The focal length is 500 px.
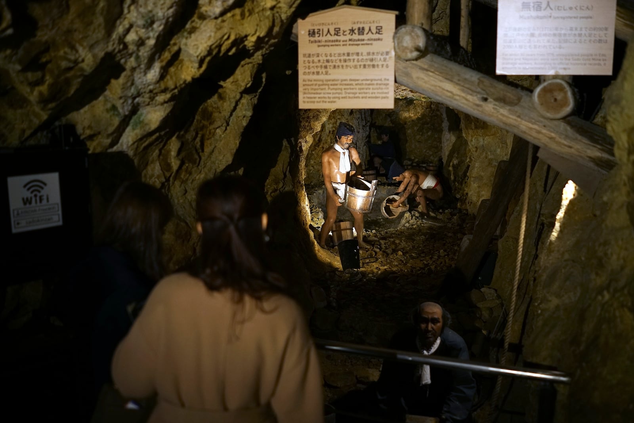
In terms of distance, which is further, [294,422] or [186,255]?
[186,255]

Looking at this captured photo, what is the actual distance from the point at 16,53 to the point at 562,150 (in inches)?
151

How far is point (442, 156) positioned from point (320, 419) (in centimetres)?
1558

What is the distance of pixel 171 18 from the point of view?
3512 millimetres

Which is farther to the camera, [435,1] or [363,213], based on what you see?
[363,213]

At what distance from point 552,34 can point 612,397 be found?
8.04ft

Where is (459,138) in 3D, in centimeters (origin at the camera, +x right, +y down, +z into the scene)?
(379, -193, 1338)

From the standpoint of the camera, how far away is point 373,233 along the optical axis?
10711 mm

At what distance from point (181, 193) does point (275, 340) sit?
131 inches

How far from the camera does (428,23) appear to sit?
13.7ft

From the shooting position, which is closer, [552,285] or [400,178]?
[552,285]

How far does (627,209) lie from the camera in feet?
10.5

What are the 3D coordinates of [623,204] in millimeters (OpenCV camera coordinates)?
(1972, -46, 3250)

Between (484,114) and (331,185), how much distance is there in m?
5.36

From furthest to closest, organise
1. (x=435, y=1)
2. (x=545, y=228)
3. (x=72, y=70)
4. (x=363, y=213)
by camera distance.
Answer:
(x=363, y=213) → (x=435, y=1) → (x=545, y=228) → (x=72, y=70)

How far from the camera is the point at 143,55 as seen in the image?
3611 millimetres

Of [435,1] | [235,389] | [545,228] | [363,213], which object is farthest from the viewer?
[363,213]

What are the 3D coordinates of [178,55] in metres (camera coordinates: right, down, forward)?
(-1.07, -1.21, 3.92)

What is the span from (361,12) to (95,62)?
200cm

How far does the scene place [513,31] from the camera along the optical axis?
368 cm

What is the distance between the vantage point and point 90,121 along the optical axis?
3668mm

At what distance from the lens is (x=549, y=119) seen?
385 cm

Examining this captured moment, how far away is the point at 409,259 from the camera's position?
9.10m
